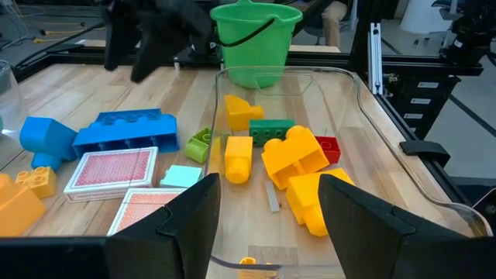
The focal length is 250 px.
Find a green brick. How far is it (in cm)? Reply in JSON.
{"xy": [267, 129], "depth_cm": 33.3}
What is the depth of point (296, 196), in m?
0.250
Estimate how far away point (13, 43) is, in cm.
325.5
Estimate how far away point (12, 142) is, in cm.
35.7
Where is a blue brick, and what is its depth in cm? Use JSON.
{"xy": [45, 138], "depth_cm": 28.6}
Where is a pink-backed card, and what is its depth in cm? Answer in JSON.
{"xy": [118, 170], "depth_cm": 29.3}
